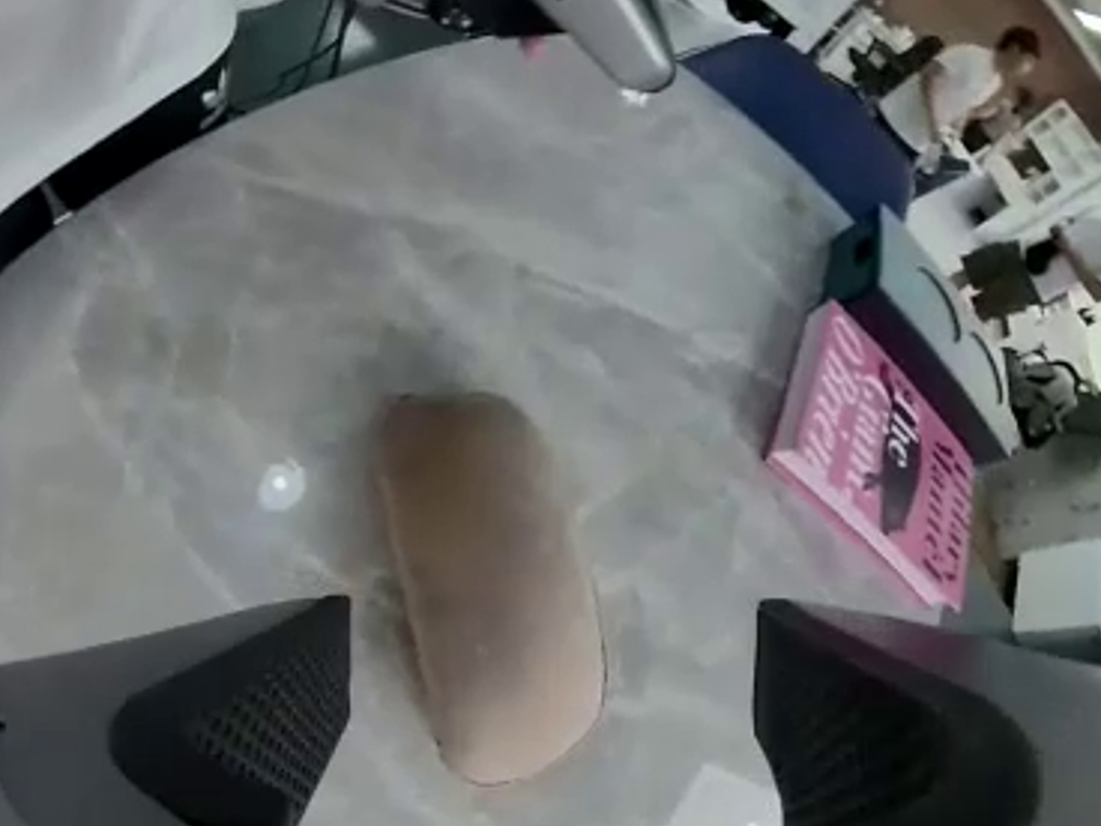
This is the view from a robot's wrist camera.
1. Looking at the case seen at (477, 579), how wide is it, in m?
roughly 0.076 metres
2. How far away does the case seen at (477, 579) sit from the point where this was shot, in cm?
roughly 16.6 centimetres
